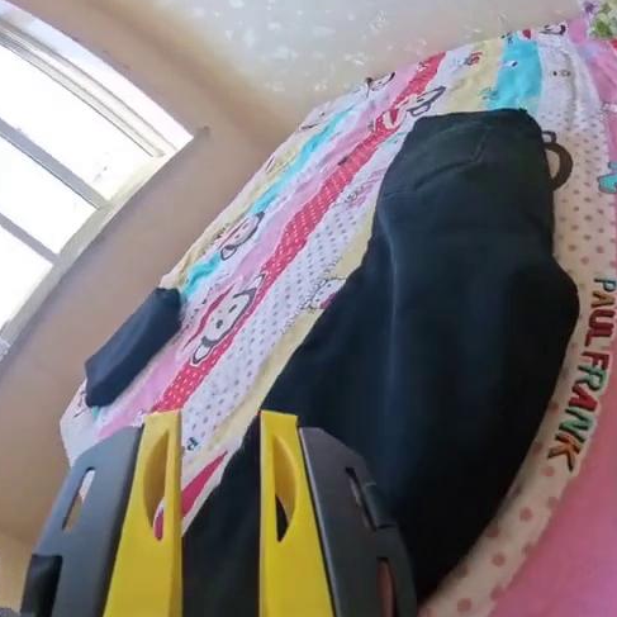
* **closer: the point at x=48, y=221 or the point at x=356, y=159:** the point at x=356, y=159
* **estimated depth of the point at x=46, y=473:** 140 centimetres
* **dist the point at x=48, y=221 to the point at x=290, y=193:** 154 centimetres
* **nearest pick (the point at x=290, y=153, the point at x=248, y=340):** the point at x=248, y=340
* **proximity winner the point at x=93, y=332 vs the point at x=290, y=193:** the point at x=290, y=193
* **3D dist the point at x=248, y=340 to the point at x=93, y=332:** 143 centimetres
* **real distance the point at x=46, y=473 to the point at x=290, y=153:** 203 centimetres
